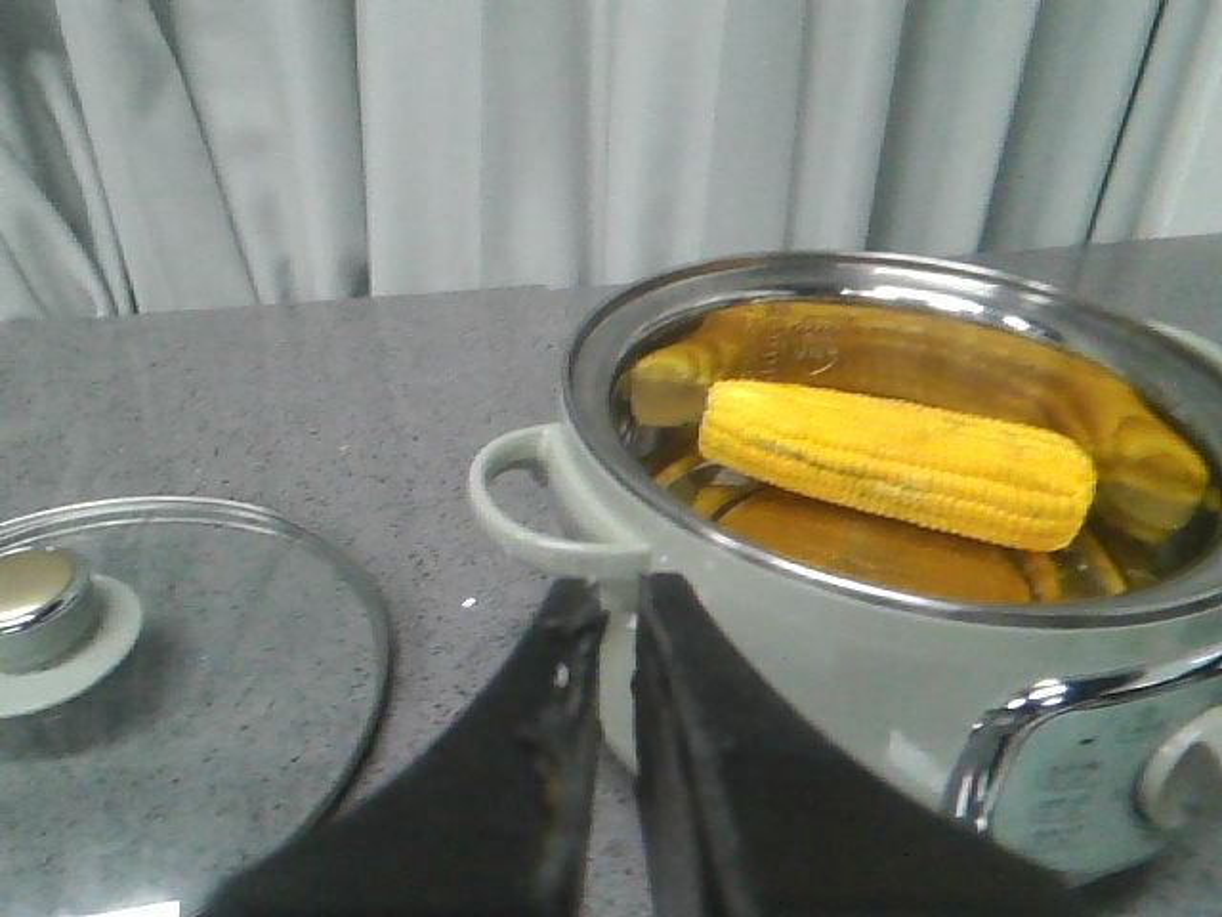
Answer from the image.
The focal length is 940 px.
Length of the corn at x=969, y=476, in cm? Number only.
15.0
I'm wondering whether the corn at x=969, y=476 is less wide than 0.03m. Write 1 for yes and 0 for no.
0
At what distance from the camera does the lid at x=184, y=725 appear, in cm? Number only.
36.0
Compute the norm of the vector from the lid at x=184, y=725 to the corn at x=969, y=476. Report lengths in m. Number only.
0.313
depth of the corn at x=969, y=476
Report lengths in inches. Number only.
14.2
